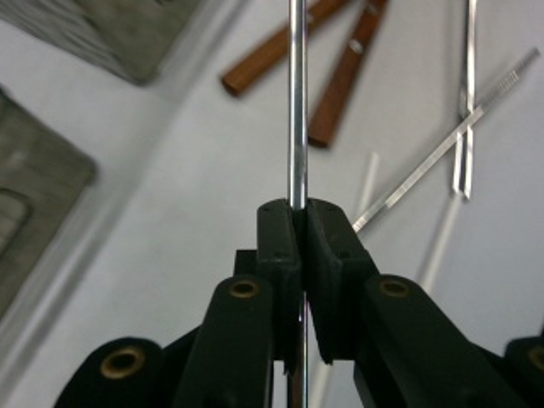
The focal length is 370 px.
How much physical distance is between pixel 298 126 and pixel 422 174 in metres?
0.12

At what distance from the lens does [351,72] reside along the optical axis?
0.20m

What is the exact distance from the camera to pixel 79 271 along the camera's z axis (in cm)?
19.6

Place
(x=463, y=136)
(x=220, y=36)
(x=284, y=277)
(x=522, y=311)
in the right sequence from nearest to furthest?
1. (x=284, y=277)
2. (x=522, y=311)
3. (x=463, y=136)
4. (x=220, y=36)

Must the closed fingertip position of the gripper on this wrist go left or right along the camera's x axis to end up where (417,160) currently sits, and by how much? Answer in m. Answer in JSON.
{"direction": "right", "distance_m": 0.071}

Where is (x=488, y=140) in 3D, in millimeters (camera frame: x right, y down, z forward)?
(119, -35, 202)

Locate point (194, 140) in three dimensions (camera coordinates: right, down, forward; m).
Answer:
(-0.044, -0.036, 0.210)

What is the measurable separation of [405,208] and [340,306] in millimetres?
139

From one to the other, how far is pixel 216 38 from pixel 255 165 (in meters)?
0.09

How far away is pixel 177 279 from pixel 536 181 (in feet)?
0.65

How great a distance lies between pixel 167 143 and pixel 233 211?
5.6cm

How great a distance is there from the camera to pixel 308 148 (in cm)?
20.5

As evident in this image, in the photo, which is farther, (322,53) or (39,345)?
(322,53)

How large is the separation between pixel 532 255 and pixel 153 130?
214 mm

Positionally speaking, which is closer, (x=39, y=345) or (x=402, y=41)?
(x=39, y=345)

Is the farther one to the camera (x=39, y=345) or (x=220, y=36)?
(x=220, y=36)

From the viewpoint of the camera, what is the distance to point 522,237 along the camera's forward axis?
0.625 feet

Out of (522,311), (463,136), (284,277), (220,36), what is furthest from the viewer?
(220,36)

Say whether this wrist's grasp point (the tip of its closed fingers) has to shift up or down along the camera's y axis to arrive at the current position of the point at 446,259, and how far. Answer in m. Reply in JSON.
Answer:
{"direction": "down", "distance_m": 0.021}

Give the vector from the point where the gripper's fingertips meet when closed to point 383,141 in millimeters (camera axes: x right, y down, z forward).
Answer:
(54, -42, 91)

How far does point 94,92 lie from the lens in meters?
0.22

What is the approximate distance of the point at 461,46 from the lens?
216 mm

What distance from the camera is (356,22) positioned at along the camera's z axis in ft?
0.69

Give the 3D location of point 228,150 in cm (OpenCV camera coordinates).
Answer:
(-2.4, -3.0, 20.8)

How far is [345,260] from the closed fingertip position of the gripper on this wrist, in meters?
0.04

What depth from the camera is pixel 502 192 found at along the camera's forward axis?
0.20 metres

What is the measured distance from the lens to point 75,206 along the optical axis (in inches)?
7.89
